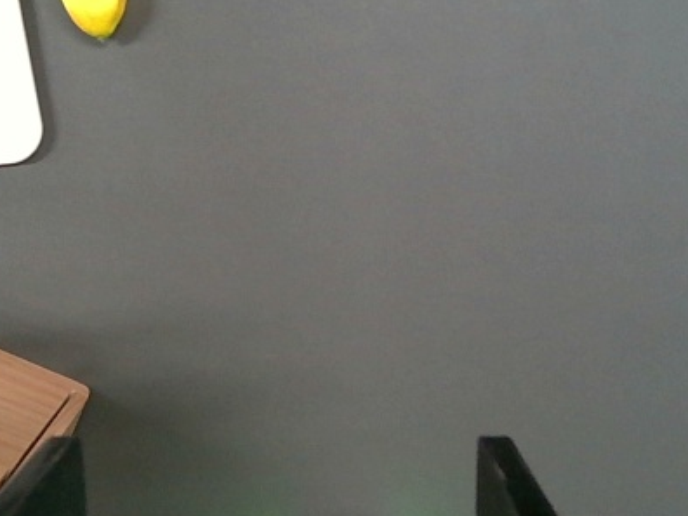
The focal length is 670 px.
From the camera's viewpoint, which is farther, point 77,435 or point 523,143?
point 77,435

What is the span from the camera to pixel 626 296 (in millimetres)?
712

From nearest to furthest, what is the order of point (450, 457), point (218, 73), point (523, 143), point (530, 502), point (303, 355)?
point (530, 502)
point (218, 73)
point (523, 143)
point (303, 355)
point (450, 457)

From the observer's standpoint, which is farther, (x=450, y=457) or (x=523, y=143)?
(x=450, y=457)

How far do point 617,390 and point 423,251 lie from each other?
0.881 feet

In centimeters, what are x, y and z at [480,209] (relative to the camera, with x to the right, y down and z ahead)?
(13.6, -4.9, 67.4)

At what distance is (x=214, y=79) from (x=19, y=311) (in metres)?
0.309

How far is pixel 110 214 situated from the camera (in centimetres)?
64.9

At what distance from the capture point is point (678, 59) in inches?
25.51

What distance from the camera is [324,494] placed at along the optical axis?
2.463ft

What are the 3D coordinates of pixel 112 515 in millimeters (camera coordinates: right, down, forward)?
(-256, 283, 741)

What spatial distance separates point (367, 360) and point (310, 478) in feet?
0.495

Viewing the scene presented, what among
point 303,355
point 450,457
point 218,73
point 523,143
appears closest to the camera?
point 218,73

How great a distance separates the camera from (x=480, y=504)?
139 millimetres

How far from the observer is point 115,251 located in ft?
2.163

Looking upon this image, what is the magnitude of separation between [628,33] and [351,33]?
0.869 ft

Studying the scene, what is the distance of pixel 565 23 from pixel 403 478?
19.76 inches

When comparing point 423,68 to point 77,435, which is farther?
point 77,435

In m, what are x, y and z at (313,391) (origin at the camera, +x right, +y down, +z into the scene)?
(-0.033, 0.141, 0.716)

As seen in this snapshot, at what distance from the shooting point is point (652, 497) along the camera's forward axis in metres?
0.782

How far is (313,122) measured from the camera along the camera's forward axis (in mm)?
639

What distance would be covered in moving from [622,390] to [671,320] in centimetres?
9.1

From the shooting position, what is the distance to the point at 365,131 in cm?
64.5
